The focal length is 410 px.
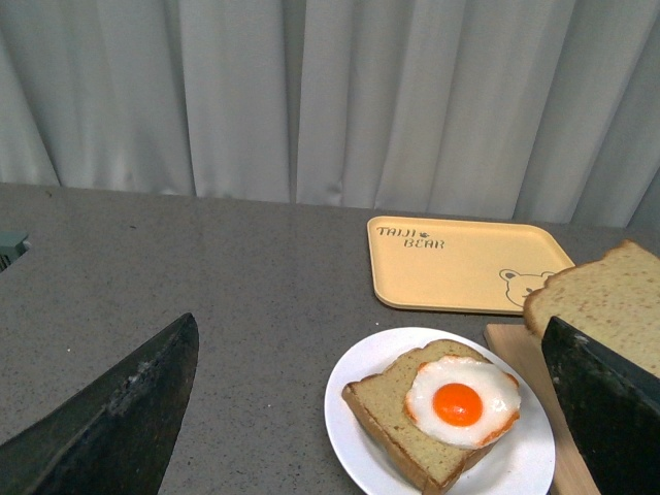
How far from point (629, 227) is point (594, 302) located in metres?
0.596

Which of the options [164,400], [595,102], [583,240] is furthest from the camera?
[583,240]

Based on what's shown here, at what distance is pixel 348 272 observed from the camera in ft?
1.935

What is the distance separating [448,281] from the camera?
1.927 ft

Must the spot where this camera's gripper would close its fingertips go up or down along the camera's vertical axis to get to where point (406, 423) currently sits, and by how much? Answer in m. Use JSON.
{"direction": "down", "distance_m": 0.119}

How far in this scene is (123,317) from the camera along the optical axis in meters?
0.489

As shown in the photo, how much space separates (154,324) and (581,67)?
27.97 inches

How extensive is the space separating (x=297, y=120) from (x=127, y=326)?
16.33 inches

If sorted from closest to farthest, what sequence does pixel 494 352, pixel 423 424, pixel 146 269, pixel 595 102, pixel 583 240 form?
1. pixel 423 424
2. pixel 494 352
3. pixel 146 269
4. pixel 595 102
5. pixel 583 240

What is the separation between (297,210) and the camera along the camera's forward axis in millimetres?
736

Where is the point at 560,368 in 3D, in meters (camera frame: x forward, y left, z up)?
(0.092, -0.052, -0.026)

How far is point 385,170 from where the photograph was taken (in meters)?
0.708

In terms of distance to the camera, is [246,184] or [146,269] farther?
[246,184]

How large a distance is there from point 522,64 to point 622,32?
0.461 feet

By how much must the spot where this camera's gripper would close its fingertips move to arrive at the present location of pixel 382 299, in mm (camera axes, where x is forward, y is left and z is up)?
(431, -59, -38)

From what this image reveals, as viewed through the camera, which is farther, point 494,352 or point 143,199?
point 143,199

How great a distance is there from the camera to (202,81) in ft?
2.101

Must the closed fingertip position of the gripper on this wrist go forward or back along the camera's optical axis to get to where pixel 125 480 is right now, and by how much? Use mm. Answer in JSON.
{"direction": "back", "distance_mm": 31}

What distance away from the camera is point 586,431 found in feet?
0.276

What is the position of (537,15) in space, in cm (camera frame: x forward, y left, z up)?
(57.1, -29.2, 33.3)

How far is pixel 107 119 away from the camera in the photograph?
697 millimetres

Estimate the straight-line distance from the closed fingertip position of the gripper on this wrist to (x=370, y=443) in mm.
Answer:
283

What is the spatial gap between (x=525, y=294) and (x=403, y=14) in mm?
429

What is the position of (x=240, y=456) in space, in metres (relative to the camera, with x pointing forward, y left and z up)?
(0.352, 0.076, -0.174)

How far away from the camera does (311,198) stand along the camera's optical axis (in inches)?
29.54

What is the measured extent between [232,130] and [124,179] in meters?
0.241

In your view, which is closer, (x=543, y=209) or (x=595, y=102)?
(x=595, y=102)
